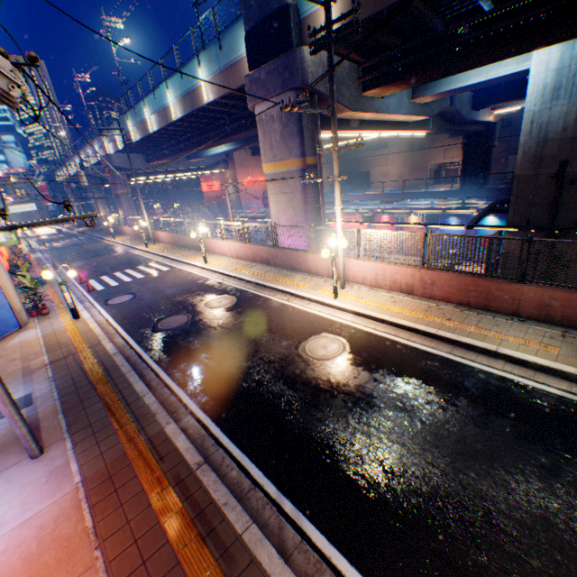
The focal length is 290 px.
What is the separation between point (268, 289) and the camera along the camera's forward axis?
12898 millimetres

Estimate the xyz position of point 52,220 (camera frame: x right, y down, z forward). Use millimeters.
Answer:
(-4140, -1195, 5066)

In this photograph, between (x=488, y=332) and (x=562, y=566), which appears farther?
(x=488, y=332)

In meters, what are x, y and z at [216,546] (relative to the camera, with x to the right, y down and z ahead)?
(-0.95, 3.43, 3.83)

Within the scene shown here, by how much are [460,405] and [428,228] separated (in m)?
28.4

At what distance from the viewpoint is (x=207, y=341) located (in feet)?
30.6

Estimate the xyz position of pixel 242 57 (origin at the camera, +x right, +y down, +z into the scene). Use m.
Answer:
(-2.45, -12.20, 15.22)

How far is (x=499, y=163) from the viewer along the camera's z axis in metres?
41.5

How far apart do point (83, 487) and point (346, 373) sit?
5493mm

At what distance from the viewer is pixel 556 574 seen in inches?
132

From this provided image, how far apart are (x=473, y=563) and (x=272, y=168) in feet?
51.0

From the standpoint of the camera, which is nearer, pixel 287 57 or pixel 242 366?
pixel 242 366

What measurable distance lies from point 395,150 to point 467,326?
52.2 meters

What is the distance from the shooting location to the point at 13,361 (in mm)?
9180

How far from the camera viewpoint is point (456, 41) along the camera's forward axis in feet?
36.6

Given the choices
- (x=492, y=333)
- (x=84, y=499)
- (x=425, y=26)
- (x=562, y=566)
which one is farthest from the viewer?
(x=425, y=26)

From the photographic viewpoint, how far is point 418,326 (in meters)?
8.25

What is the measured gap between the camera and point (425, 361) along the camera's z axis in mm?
7152

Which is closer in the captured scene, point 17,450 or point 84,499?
point 84,499

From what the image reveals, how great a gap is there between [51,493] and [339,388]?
18.2 ft

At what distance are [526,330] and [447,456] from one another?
473 centimetres

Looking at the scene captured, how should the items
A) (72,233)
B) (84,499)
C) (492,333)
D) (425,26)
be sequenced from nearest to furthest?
(84,499)
(492,333)
(425,26)
(72,233)

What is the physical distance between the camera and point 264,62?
43.8 ft
